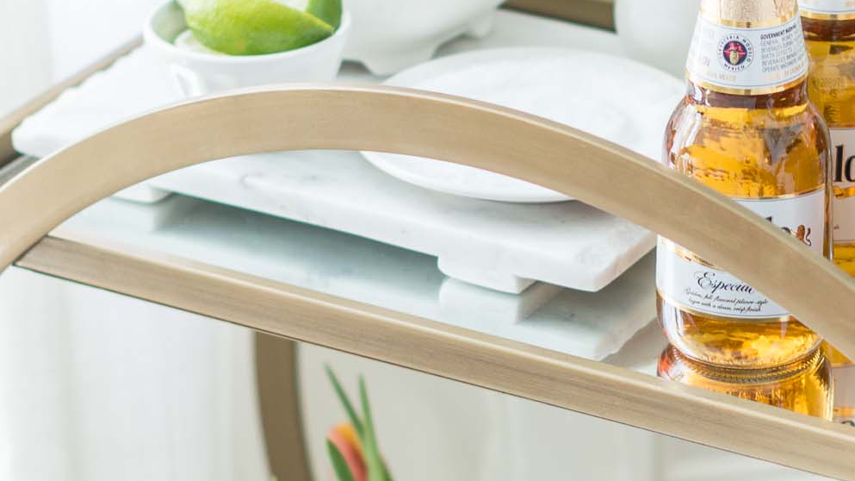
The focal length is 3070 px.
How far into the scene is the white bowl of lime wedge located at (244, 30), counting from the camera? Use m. 1.279 m.
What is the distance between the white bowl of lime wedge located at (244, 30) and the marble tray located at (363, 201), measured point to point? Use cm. 9.3 cm.
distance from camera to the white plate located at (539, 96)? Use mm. 1315 mm.
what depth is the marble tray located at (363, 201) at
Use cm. 125.2 cm.
